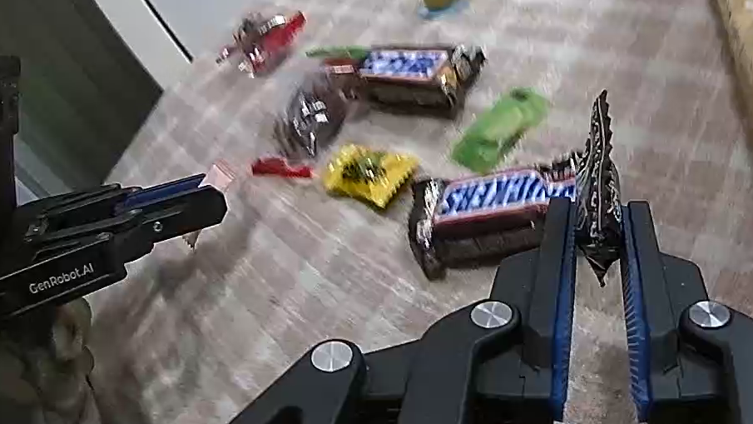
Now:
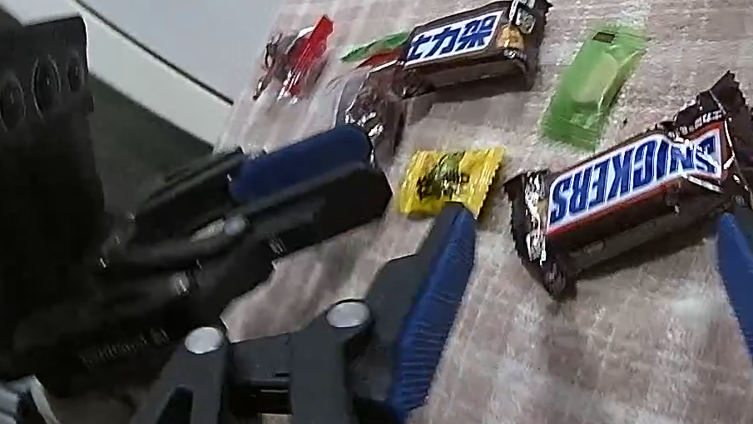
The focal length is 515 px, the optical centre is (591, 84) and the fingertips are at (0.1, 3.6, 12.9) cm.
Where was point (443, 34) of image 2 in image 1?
[396, 58]
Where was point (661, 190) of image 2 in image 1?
[526, 210]
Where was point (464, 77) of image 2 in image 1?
[403, 97]
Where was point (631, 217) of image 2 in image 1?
[500, 225]
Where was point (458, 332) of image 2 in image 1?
[345, 288]
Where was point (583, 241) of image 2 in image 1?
[460, 235]
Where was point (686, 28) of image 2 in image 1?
[582, 105]
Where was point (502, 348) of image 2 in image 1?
[376, 306]
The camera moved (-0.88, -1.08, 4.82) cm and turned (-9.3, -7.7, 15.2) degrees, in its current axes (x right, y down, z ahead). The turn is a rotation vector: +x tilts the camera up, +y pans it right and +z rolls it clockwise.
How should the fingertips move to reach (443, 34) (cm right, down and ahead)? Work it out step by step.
In image 1: (396, 58)
Lens distortion: too large to triangulate
Depth by eye ≈ 20.2 cm
Right of the camera ≈ -6.0 cm
Down from the camera ≈ -2.0 cm
Offset = (right, down, depth) − fingertips = (-6.0, -2.0, 20.2) − (0.1, 3.6, 12.9) = (-6.1, -5.6, 7.3) cm
Would closing now pinch that exact spot? no
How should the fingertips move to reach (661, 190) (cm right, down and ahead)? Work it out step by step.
In image 1: (526, 210)
Lens distortion: small
With the camera's turn undone = (526, 210) rotated by (9.3, 7.7, -15.2) degrees = (619, 128)
Parallax in y = 128 − 190 = -62 px
Pixels from centre = 128 − 84 = 44 px
Depth = (focal length × move down − pixels from centre × move ahead) / parallax = (515 × (-1.08) − 44 × 4.82) / (-62) = (-556.2 − 212.08) / (-62) = -768.28 / (-62) = 12.4 cm
Right of the camera = (x − centre x) × depth / focal length = (661 − 591) × 12.4 / 515 = 1.7 cm
Down from the camera = (y − centre y) × depth / focal length = (190 − 84) × 12.4 / 515 = 2.6 cm
Offset = (right, down, depth) − fingertips = (1.7, 2.6, 12.4) − (0.1, 3.6, 12.9) = (1.6, -1.0, -0.5) cm
Would closing now pinch that exact spot? maybe
